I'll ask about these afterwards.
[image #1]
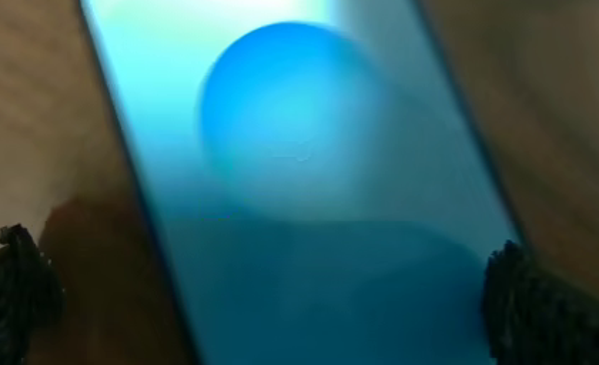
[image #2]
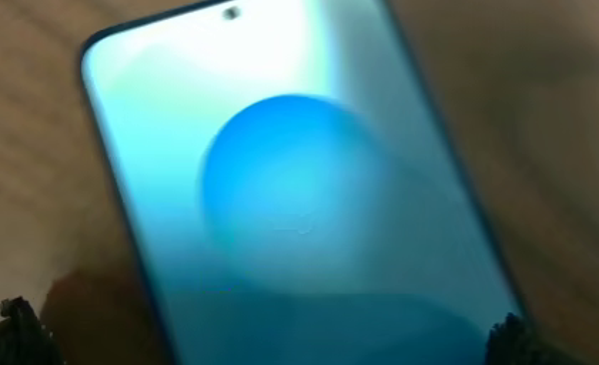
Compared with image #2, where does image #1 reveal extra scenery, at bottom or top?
Bottom
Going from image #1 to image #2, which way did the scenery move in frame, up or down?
Down
